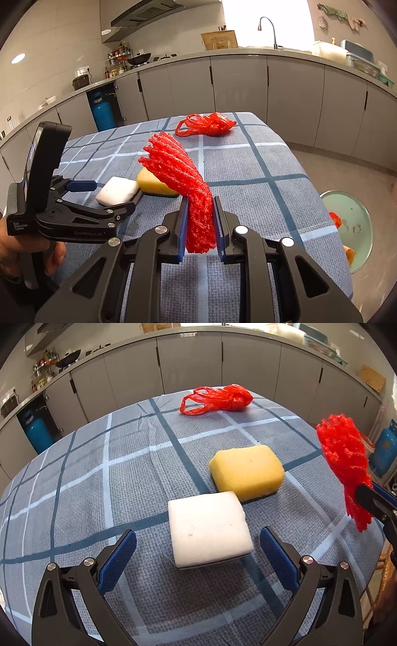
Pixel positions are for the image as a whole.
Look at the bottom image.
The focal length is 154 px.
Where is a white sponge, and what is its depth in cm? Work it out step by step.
Position in the image: (208, 527)
Edges: (170, 536), (246, 522)
Apparent size = √((246 − 170)² + (536 − 522)²) = 77 px
Actual size ≈ 5.6 cm
Depth = focal length × actual size ÷ apparent size = 154 × 5.6 ÷ 77 = 11.2 cm
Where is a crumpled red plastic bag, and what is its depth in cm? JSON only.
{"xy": [218, 398], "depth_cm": 24.7}
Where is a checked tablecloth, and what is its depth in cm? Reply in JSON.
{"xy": [99, 477], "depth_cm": 17.6}
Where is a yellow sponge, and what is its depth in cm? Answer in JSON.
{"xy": [246, 470], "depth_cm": 13.4}
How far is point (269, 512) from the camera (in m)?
0.14
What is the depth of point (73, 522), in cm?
13.8
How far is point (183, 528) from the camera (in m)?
0.11
